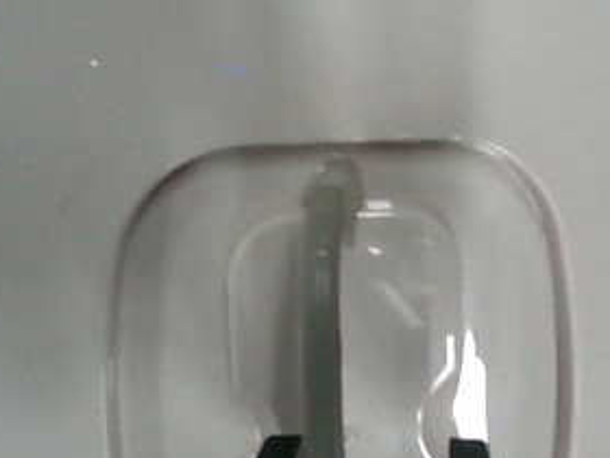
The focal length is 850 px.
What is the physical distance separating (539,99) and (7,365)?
13.8 centimetres

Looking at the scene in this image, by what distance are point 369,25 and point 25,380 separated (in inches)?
4.47

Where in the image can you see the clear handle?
(327, 323)

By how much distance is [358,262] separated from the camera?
18.9cm

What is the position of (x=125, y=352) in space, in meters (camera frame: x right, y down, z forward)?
(-0.040, 0.028, 0.201)

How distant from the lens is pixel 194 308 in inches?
7.72

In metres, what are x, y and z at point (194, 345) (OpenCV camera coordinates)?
(-0.024, 0.026, 0.197)

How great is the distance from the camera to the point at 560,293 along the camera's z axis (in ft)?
0.656

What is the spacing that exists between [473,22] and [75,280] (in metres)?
0.108

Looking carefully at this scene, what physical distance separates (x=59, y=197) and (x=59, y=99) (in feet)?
0.072

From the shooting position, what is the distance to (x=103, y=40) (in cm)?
18.9

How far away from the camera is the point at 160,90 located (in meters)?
0.194

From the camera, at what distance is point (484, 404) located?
0.658 ft

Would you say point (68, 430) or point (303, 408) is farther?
point (68, 430)

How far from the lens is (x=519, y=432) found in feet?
0.673

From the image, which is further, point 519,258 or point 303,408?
point 519,258

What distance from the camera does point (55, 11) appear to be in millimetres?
187
